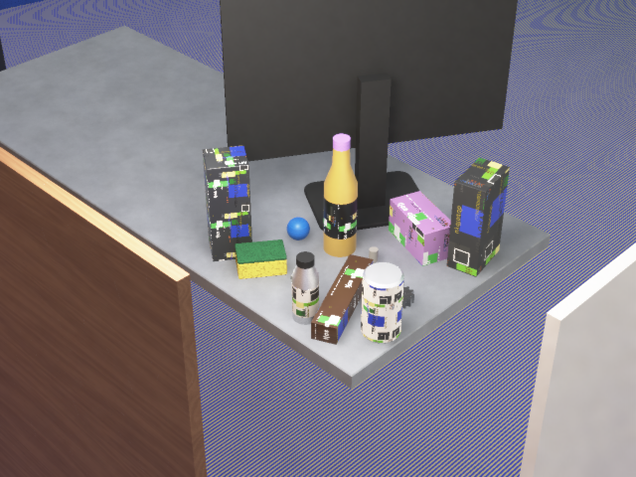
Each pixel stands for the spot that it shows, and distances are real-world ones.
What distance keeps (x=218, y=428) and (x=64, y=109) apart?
0.956 meters

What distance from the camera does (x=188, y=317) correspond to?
1.298m

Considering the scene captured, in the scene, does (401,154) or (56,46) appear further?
(56,46)

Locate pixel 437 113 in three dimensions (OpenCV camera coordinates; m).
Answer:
(0.223, -0.233, 1.980)

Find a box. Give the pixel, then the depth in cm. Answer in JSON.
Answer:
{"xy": [340, 301], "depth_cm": 175.9}

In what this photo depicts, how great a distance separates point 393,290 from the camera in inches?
65.52

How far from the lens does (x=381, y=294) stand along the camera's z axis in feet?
5.464

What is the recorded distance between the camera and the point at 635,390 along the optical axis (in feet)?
5.274

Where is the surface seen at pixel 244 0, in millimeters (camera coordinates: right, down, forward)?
(-121, -394, 1756)

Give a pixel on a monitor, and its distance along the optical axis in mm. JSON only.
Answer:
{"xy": [362, 81], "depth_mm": 1872}

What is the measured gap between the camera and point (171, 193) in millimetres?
2089

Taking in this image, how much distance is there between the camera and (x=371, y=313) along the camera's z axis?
5.562ft

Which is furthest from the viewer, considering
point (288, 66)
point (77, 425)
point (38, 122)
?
point (38, 122)

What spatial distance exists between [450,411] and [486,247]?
1092 mm

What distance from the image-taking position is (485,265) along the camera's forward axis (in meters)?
1.897

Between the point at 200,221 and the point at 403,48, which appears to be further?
the point at 200,221

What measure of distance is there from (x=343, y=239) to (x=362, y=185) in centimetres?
14.8

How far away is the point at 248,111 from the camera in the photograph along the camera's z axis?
1.878 metres

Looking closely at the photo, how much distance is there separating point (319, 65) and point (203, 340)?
4.636ft
